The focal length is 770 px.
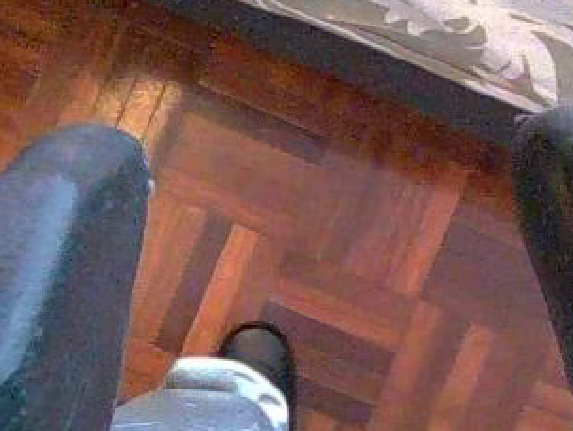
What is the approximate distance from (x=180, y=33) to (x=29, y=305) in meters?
0.638

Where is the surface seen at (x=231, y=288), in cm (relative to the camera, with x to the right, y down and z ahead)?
(-4.9, 6.5, 66.8)

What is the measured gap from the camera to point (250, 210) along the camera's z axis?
2.201ft

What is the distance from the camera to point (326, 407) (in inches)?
26.35

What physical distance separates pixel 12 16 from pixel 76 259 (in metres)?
0.665

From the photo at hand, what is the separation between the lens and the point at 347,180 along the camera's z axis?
67.2 centimetres

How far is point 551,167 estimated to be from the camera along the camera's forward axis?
0.087 m

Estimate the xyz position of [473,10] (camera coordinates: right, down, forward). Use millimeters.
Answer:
(92, -101, 371)

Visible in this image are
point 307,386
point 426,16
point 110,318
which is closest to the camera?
point 110,318

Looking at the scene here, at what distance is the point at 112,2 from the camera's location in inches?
26.43

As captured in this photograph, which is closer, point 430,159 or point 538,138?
point 538,138

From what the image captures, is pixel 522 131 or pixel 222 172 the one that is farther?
pixel 222 172

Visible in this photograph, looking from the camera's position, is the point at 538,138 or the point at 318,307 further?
the point at 318,307

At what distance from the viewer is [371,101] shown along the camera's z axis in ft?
2.205

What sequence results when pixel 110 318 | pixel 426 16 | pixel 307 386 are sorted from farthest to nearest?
pixel 307 386 > pixel 426 16 > pixel 110 318

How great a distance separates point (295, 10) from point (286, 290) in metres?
0.293

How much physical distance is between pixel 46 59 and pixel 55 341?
0.654 metres

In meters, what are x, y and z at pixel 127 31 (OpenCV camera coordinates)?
(-0.138, -0.159, 0.671)

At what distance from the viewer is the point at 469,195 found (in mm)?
672

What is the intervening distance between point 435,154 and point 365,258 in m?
0.112

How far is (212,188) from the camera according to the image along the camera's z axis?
2.202ft

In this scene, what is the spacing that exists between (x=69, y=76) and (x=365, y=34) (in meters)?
0.329

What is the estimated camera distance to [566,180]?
0.083 meters
